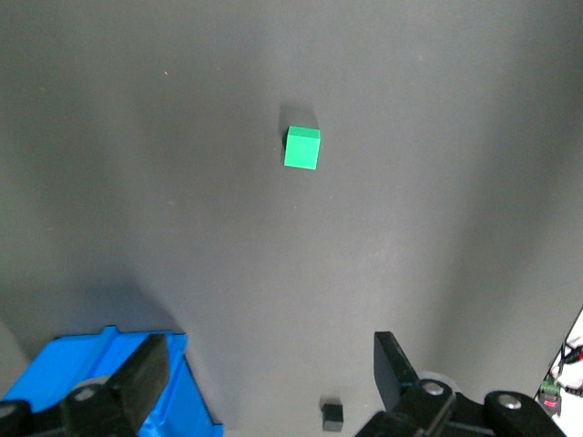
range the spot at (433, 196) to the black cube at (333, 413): 0.47 m
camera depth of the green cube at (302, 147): 0.38 m
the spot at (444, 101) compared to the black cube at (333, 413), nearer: the spot at (444, 101)
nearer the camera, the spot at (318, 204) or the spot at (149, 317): the spot at (318, 204)
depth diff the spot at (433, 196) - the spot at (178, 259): -0.07 m
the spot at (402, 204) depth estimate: 0.45 m
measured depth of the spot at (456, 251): 0.48 m
